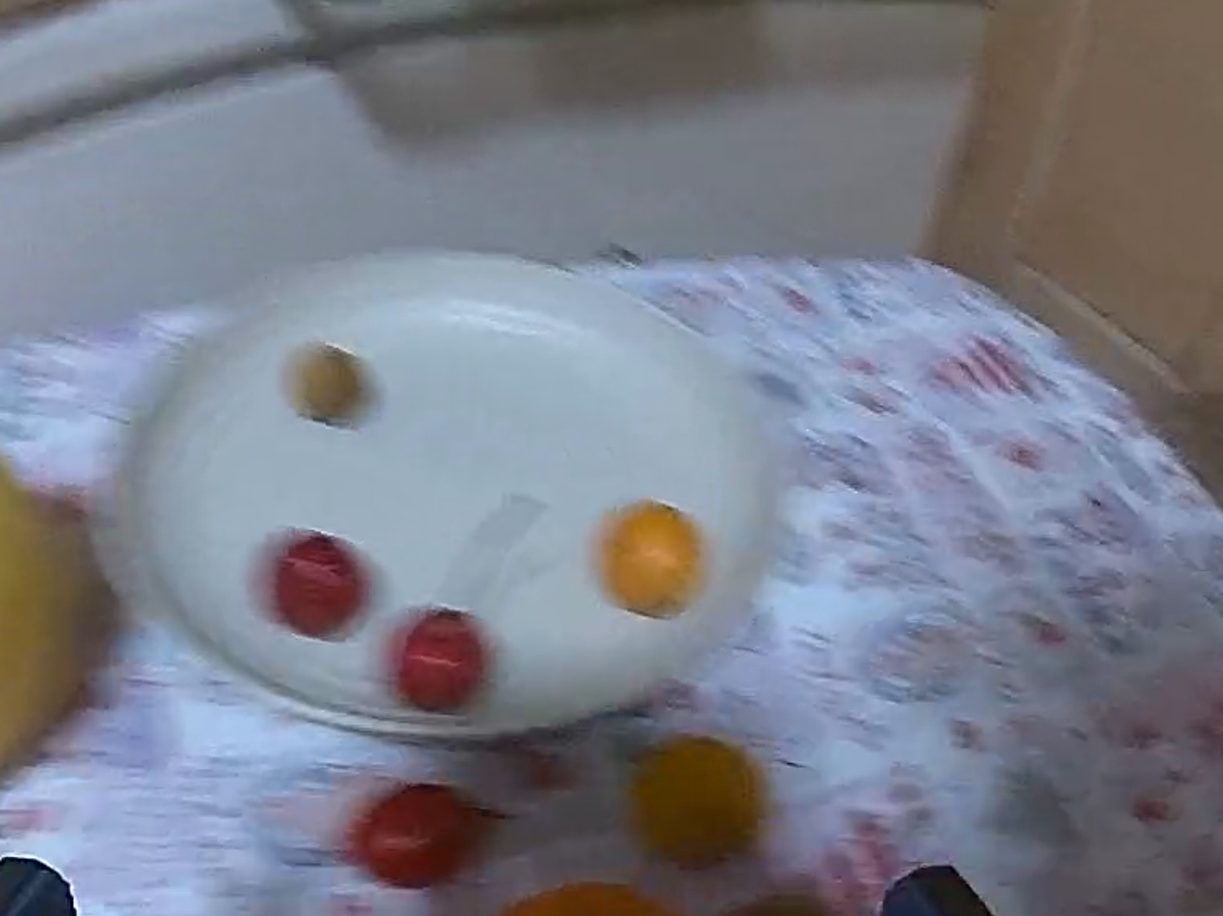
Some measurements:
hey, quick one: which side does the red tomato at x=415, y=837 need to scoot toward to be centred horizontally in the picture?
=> right
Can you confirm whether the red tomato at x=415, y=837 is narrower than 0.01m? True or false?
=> False
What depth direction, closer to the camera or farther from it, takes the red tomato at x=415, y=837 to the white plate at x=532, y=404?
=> farther
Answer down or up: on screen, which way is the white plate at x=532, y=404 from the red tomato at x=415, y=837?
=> up
